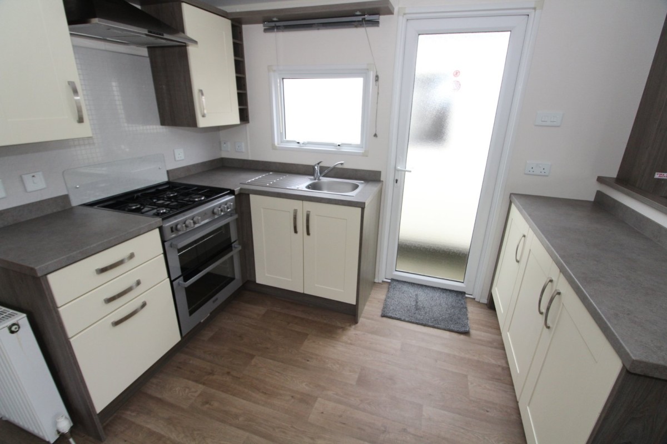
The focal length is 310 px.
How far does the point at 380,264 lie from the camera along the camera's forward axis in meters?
2.82

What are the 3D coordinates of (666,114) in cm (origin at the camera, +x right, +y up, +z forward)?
(176, 57, 163)

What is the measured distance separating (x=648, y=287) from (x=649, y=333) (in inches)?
14.1

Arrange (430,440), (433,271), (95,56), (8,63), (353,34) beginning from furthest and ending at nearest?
(433,271), (353,34), (95,56), (430,440), (8,63)

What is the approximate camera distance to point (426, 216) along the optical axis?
2600 millimetres

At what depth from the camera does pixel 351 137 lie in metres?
2.61

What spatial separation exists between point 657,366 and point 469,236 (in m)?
1.84

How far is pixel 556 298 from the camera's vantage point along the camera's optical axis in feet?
4.23

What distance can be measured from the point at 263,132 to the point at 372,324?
6.19ft

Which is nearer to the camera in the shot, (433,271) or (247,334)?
(247,334)

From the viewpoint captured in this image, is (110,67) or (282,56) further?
(282,56)

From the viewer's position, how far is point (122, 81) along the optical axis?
6.61ft

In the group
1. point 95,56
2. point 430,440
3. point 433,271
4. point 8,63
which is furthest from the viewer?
point 433,271

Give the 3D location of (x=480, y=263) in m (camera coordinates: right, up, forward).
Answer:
(1.22, -0.34, 2.57)

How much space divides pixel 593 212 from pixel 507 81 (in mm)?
1011

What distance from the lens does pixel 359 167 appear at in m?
2.58

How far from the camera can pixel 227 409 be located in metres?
1.68

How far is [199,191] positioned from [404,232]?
5.54 ft

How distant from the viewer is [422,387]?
1.83 meters

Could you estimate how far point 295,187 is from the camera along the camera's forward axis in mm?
2312

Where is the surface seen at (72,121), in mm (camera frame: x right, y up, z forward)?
(-1249, 480, 1480)

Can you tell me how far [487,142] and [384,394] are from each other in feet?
6.11

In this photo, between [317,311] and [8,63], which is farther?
[317,311]
